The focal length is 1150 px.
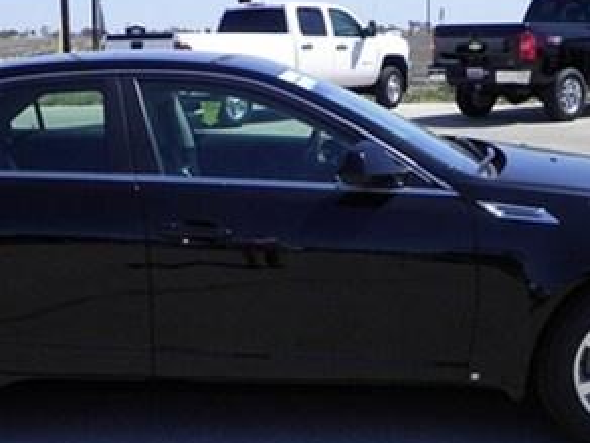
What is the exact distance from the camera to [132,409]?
497cm

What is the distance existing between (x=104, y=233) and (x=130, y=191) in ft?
0.64

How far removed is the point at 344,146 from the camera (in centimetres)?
452

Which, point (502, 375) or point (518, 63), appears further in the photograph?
point (518, 63)

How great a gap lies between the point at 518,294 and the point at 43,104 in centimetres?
203

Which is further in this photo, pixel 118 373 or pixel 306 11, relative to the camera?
pixel 306 11

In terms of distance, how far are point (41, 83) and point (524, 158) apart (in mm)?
2129

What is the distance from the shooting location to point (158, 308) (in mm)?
4432

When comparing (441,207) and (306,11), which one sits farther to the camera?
(306,11)

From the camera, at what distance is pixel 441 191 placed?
14.6ft

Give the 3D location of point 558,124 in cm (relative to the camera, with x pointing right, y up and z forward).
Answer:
(415, 152, 1855)

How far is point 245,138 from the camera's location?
15.4 feet

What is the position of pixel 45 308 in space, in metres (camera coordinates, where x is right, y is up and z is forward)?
(-0.98, -0.34, 4.45)

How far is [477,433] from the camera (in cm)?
470

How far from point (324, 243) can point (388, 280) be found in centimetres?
28

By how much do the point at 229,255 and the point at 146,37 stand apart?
14502 millimetres

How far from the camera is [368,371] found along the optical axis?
4476 mm

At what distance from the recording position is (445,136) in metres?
5.37

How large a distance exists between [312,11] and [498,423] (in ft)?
56.0

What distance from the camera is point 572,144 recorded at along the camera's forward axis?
15.5 meters

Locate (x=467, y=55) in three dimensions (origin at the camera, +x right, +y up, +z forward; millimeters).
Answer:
(2769, 2663, 18849)
